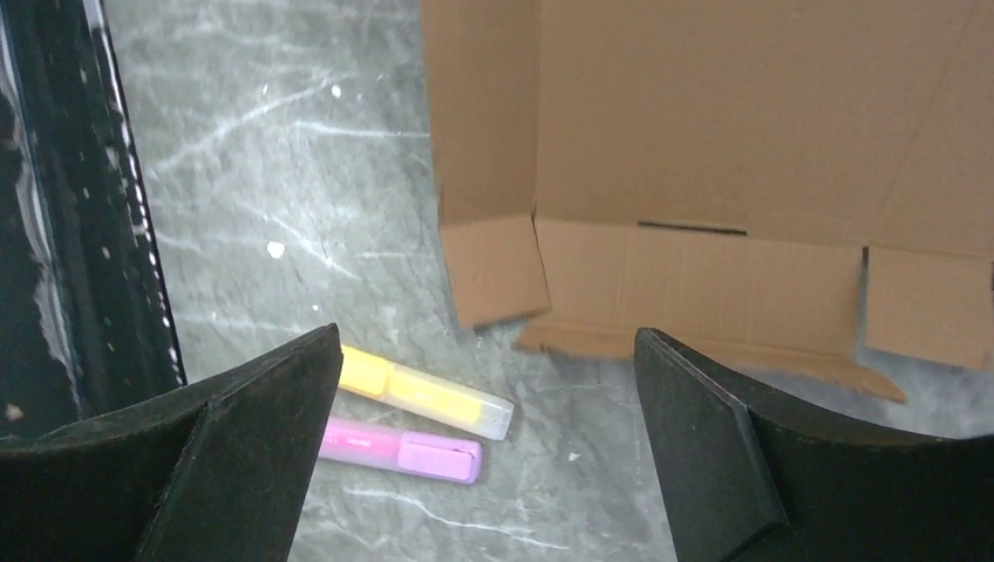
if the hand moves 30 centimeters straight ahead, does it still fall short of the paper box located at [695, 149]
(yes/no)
No.
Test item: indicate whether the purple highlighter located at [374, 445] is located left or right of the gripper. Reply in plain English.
Compared with the jaws, the purple highlighter located at [374, 445] is off to the left.
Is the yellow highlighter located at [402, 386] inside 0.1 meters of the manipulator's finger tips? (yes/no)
No.
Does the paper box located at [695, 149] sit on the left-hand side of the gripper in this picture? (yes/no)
No.
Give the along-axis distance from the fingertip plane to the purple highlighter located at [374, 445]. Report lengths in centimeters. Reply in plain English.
Along the tool axis, the purple highlighter located at [374, 445] sits beyond the tool tip by 3.0 centimeters.
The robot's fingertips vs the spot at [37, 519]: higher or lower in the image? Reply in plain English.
In the image, the robot's fingertips appear higher than the spot at [37, 519].
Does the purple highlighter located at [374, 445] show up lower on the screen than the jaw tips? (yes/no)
Yes.
